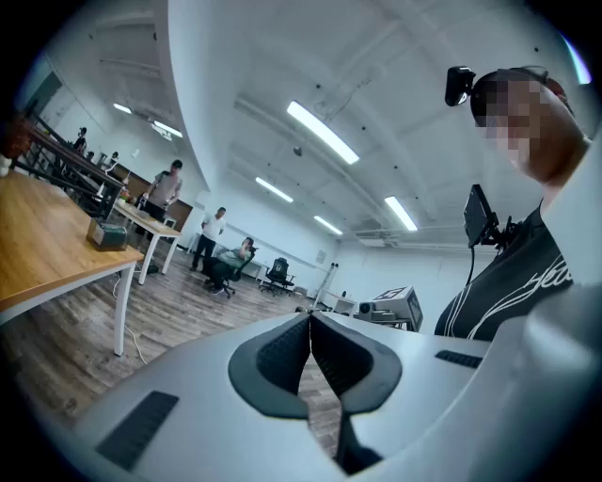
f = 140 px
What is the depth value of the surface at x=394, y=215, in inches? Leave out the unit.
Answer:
156.5
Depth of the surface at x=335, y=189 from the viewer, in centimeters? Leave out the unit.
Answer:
408.7
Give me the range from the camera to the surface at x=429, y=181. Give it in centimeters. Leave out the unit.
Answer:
249.0
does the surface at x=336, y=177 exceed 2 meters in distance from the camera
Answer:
Yep.
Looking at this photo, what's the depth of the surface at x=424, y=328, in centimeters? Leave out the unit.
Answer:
271.3
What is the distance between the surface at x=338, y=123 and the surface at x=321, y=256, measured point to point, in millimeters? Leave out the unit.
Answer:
5215
